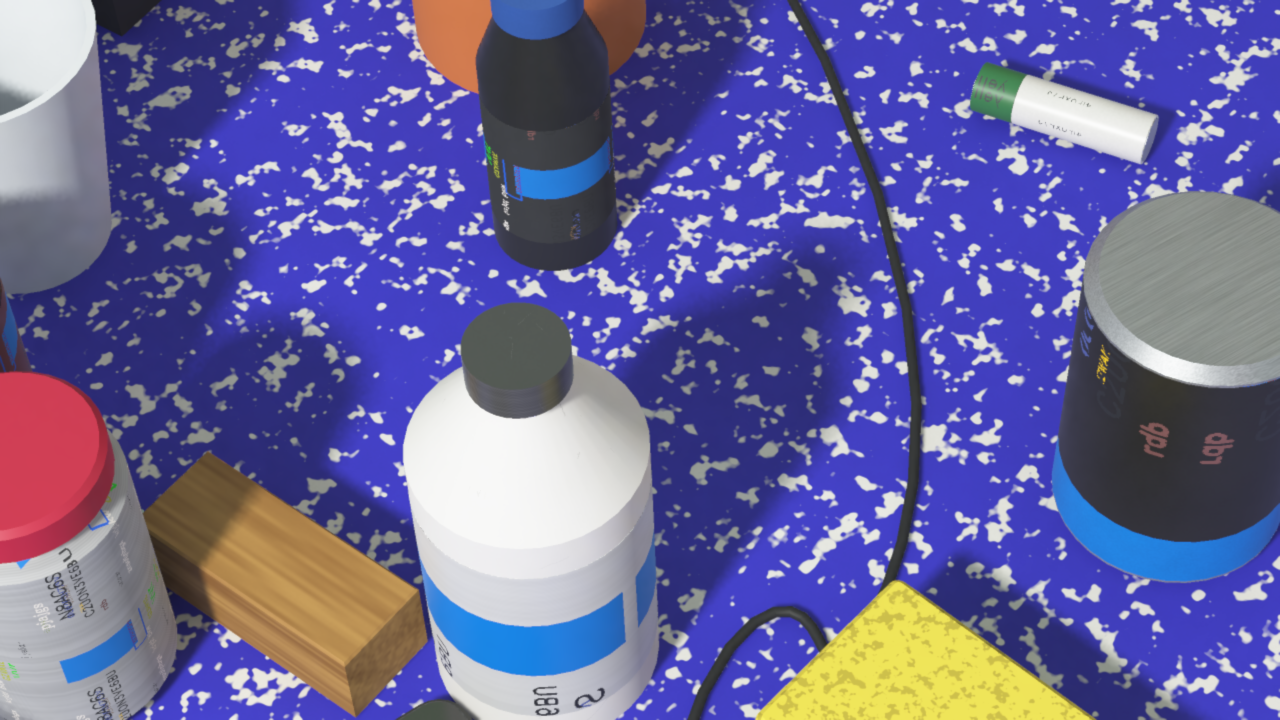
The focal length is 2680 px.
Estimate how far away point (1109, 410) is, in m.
0.794
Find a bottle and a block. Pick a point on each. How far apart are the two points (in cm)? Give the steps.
Bottle: at (547, 132), depth: about 87.7 cm
Block: at (285, 583), depth: about 81.9 cm
Difference in the image plane: about 16.3 cm
Depth difference = 87.7 - 81.9 = 5.8 cm
Total distance = sqrt(difference in the image plane^2 + depth difference^2) = sqrt(16.3^2 + 5.8^2) = 17.3 cm
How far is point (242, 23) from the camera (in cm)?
101.3
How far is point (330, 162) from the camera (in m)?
0.968
